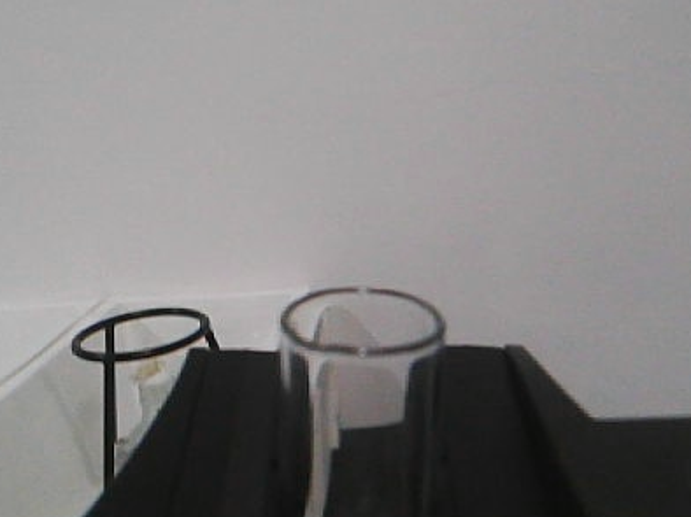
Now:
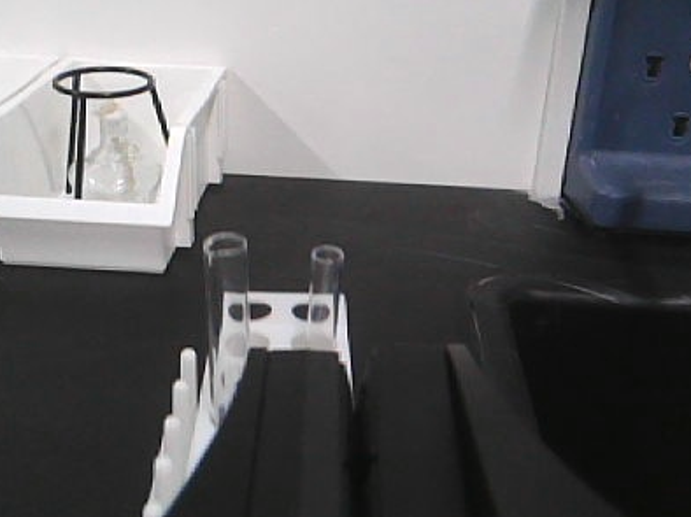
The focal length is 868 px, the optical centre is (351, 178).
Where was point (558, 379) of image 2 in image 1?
out of view
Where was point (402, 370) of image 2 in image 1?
on the gripper
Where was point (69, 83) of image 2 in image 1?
[99, 340]
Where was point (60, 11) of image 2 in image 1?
[99, 242]
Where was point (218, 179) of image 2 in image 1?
hidden
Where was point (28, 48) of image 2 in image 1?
[64, 292]
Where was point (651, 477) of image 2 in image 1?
out of view
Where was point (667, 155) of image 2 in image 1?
out of view
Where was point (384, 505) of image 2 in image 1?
on the gripper
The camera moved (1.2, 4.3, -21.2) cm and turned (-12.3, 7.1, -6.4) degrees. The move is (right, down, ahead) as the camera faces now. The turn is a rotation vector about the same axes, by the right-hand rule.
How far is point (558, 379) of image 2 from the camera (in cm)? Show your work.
In image 1: out of view, so can't triangulate
Depth ≈ 69.6 cm
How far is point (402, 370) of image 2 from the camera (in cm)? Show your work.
In image 1: it moves with the camera, so can't triangulate
Depth ≈ 10.9 cm
